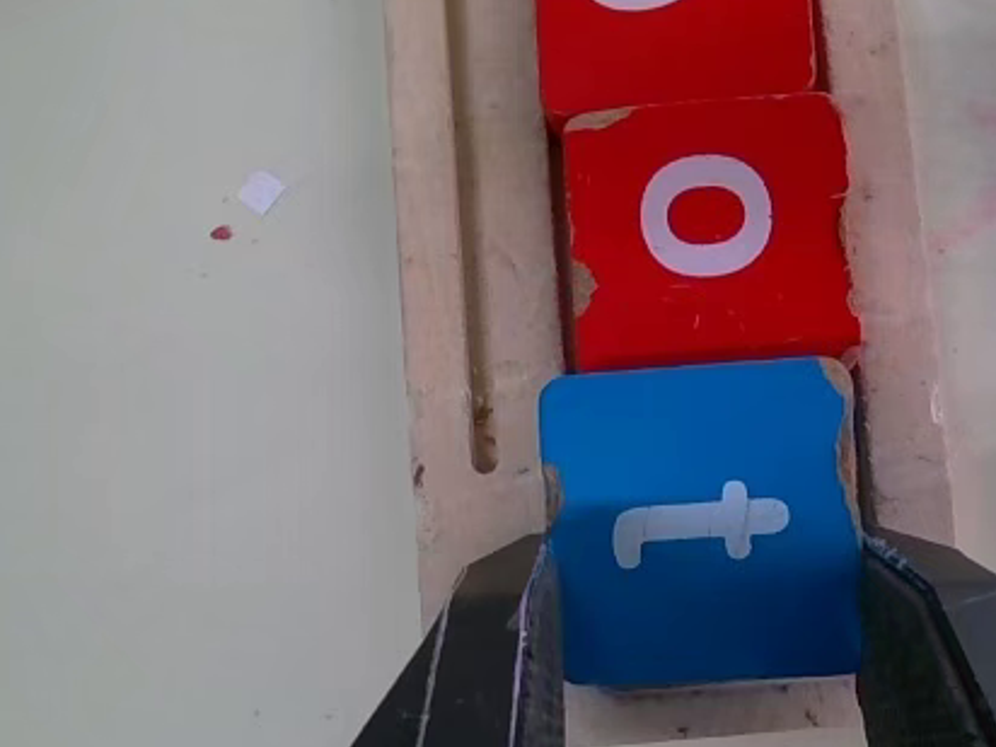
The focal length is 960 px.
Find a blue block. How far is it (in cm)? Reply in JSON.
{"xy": [702, 482], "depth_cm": 9.0}
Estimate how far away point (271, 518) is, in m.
0.112
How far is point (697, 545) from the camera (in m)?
0.089
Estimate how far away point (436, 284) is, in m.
0.108
